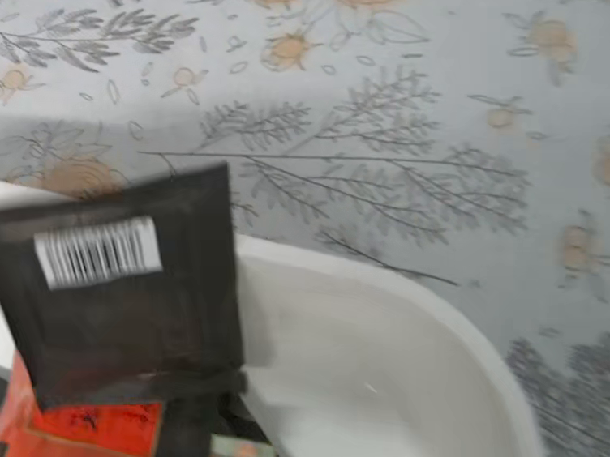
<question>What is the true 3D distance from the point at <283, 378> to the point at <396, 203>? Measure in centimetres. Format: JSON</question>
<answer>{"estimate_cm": 8.1}</answer>
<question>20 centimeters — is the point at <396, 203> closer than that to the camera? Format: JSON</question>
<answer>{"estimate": false}</answer>
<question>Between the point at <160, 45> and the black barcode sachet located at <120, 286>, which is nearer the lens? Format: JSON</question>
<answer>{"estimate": "black barcode sachet located at <120, 286>"}</answer>
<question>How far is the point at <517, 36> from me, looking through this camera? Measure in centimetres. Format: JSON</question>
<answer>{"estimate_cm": 27.5}</answer>
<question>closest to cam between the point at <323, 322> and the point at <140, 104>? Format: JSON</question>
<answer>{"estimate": "point at <323, 322>"}</answer>
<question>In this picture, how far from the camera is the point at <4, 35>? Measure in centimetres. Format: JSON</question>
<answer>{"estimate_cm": 26.2}</answer>
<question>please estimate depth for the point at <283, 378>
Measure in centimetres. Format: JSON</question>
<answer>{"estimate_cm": 21.1}</answer>
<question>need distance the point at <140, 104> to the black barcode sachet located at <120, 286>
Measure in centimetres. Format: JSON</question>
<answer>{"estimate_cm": 11.6}</answer>
